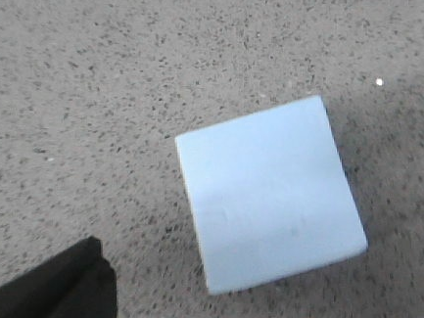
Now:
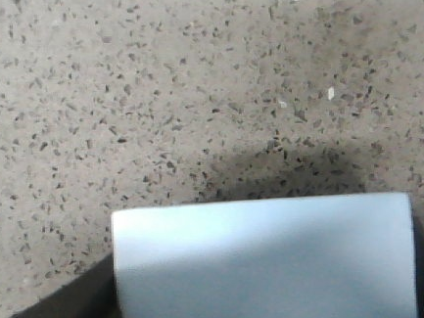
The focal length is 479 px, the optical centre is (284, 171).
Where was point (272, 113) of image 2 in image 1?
[256, 101]
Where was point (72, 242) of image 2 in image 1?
[145, 202]
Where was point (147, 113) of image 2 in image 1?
[180, 117]
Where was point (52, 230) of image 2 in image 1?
[131, 198]
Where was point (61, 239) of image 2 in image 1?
[137, 202]
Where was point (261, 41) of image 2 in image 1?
[242, 61]
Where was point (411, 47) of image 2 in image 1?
[333, 47]
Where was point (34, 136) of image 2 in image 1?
[112, 143]
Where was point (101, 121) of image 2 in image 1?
[152, 127]
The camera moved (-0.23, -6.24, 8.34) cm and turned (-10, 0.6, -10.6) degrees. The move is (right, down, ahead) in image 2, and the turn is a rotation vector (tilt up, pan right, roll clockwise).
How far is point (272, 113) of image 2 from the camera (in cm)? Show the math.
Match in image 1: (256, 101)
Lens distortion: small
Without the rotation = (256, 101) rotated by (10, -0.6, 10.6) degrees = (272, 8)
Parallax in y = 8 − 113 = -105 px
Pixels from centre = 8 − 171 = -163 px
Depth = (focal length × move down − pixels from centre × move ahead) / parallax = (479 × (-6.24) − (-163) × 8.34) / (-105) = (-2988.96 − (-1359.42)) / (-105) = -1629.54 / (-105) = 15.5 cm
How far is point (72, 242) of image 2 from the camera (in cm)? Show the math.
Match in image 1: (145, 202)
Lens distortion: small
Without the rotation = (145, 202) rotated by (10, -0.6, 10.6) degrees = (143, 92)
Parallax in y = 92 − 242 = -150 px
Pixels from centre = 92 − 171 = -79 px
Depth = (focal length × move down − pixels from centre × move ahead) / parallax = (479 × (-6.24) − (-79) × 8.34) / (-150) = (-2988.96 − (-658.86)) / (-150) = -2330.1 / (-150) = 15.5 cm
